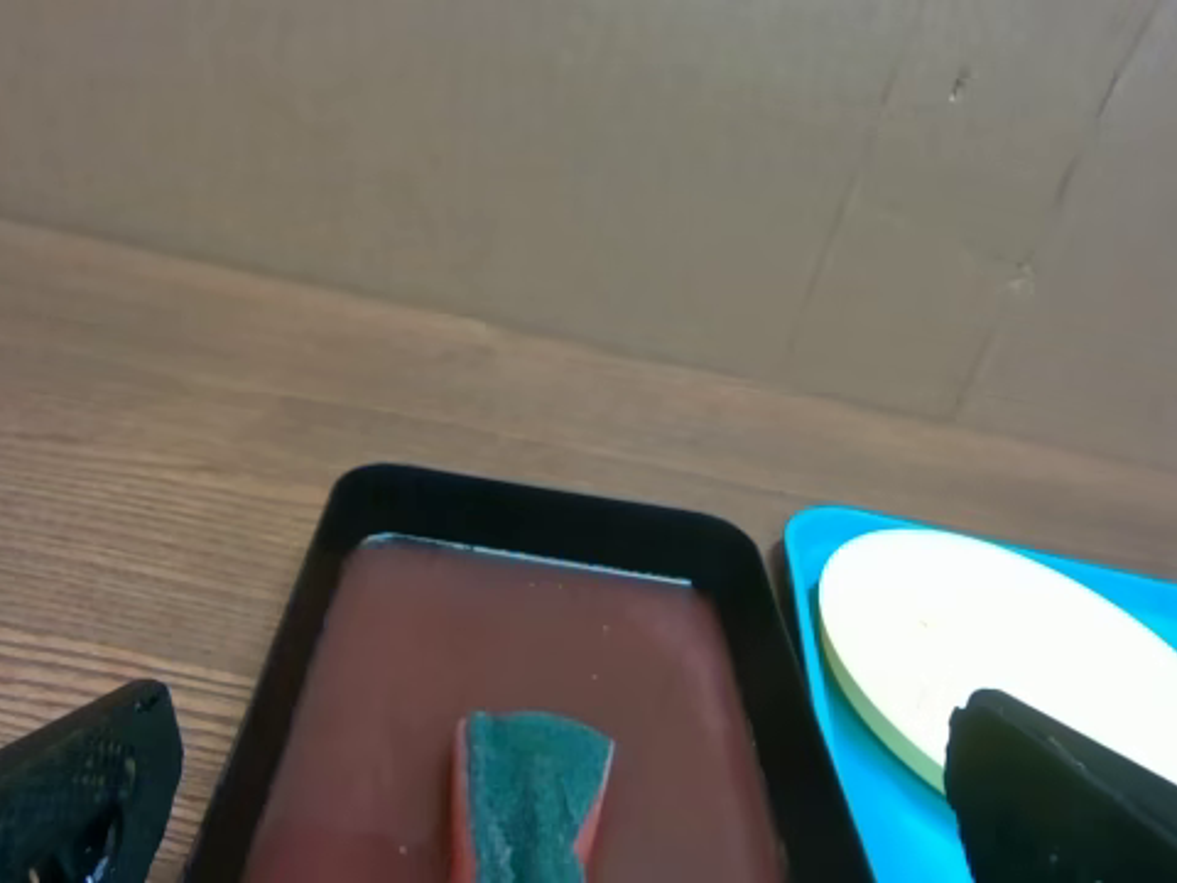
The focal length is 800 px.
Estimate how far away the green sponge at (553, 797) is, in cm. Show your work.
Actual size ≈ 4.3 cm
Edge pixels: (467, 797), (601, 797)
Size in the image = 601 - 467 = 134 px
Depth = focal length × actual size / size in the image = 800 × 4.3 / 134 = 25.7 cm
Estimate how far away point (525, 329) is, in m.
0.599
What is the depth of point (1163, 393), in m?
0.609
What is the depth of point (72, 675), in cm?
27.5
